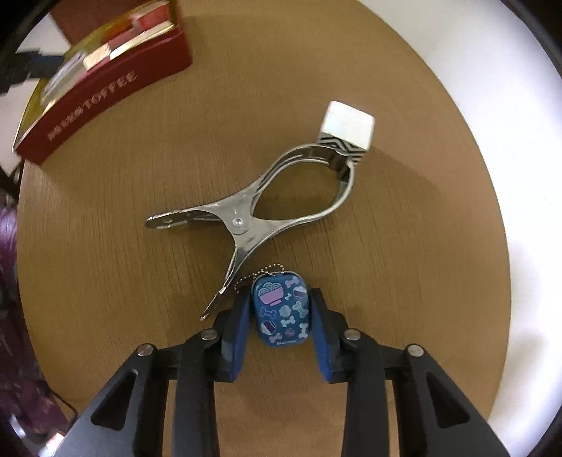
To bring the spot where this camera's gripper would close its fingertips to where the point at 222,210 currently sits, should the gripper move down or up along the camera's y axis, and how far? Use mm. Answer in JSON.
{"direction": "up", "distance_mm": 52}

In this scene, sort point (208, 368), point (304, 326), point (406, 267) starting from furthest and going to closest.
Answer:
point (406, 267) → point (304, 326) → point (208, 368)

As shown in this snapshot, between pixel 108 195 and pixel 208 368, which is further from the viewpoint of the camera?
pixel 108 195

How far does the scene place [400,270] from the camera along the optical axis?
0.444 ft

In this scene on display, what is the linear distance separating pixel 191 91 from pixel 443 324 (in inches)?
11.18

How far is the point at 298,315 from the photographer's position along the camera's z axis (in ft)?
0.34

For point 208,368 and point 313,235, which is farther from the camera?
point 313,235

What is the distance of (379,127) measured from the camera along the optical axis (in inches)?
5.77

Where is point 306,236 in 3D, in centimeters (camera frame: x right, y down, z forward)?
(1.7, -0.2, 13.2)

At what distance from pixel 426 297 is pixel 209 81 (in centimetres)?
24.6

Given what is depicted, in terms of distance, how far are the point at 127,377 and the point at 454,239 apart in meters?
0.23

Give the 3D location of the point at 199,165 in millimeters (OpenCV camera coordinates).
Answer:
(-53, -50, 132)

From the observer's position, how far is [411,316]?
0.13 m

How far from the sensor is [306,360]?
0.13 metres

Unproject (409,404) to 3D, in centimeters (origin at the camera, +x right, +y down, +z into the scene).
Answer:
(4.5, 5.6, 4.8)

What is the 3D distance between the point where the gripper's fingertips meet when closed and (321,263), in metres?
0.03

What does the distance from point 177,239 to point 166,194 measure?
32mm

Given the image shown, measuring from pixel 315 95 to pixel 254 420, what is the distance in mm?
255

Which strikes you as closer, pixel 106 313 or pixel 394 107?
pixel 106 313

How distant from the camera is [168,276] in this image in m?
0.12

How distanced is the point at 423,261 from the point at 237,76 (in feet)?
0.69

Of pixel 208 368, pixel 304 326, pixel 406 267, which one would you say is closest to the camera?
pixel 208 368

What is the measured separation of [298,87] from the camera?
0.14 metres

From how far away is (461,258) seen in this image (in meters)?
0.14

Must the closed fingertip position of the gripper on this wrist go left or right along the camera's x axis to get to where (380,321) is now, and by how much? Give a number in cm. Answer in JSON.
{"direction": "right", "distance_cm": 6.9}

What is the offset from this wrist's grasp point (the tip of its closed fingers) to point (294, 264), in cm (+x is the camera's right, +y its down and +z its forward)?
(0.8, -2.2, 0.1)

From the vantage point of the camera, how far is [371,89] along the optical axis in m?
0.15
